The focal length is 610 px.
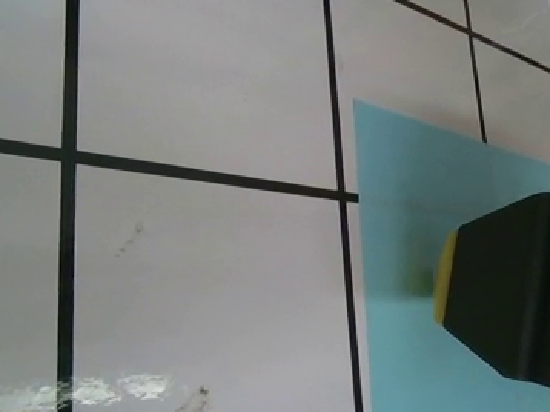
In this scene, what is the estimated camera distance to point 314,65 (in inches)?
9.34

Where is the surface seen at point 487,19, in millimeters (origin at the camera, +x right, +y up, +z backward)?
(117, 103, -325)

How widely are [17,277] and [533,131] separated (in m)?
0.275

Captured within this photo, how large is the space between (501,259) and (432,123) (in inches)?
3.81

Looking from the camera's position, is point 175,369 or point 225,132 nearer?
point 175,369

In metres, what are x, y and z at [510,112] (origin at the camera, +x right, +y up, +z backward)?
(0.127, 0.050, -0.317)

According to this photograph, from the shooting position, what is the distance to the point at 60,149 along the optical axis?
17.3 cm

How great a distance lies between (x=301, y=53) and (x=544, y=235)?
11.3 centimetres

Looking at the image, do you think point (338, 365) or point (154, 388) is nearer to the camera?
point (154, 388)

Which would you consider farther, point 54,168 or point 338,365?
point 338,365

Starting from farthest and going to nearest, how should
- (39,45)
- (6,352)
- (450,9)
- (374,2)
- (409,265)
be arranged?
(450,9), (374,2), (409,265), (39,45), (6,352)

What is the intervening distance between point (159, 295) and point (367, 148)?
0.109m

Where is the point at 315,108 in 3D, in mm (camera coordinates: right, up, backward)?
(16, 37, -232)

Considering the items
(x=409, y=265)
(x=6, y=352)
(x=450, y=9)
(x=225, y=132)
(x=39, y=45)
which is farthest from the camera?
(x=450, y=9)

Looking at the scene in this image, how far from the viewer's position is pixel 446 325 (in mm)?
209

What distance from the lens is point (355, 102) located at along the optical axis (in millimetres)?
246

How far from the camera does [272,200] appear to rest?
21.0 centimetres

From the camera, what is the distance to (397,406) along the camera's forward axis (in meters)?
0.221

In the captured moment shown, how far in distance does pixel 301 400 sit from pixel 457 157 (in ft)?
0.464

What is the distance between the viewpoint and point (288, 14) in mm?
235

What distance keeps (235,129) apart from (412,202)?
0.287 ft

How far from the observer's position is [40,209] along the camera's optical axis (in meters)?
0.166

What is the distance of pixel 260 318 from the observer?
196 millimetres
